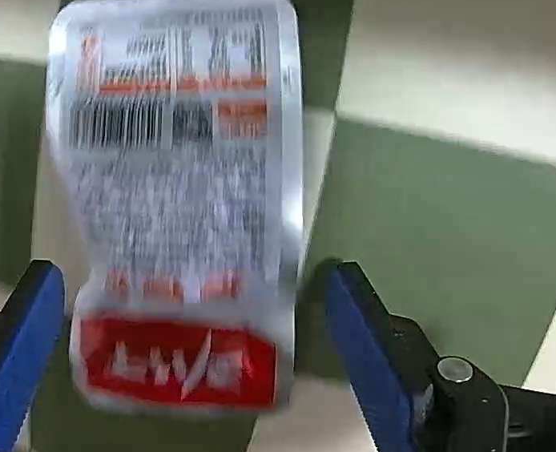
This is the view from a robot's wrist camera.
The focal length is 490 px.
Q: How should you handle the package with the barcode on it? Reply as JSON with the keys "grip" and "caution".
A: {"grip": "close gently on its two long sides", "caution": "avoid squeezing hard, as the packaging or its contents could be crushed"}
Q: Quick one: depth of the surface at (282,263)? Roughly is fine.
A: It's about 5 in away.
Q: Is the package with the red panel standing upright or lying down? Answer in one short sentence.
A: It is lying down on the checked surface.
Q: Report the depth value at the green-and-cream checked tablecloth near (477,207). Roughly is fine.
A: 5 in from the camera.
Q: Say how much deeper the surface at (106,437) sits than the surface at (171,65). Roughly is fine.
A: Something like 2 in.
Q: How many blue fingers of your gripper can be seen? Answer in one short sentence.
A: Two blue fingers can be seen.
Q: In this photo, does the surface at (18,274) lie less than 3.1 in from the point the shot was taken from?
A: no
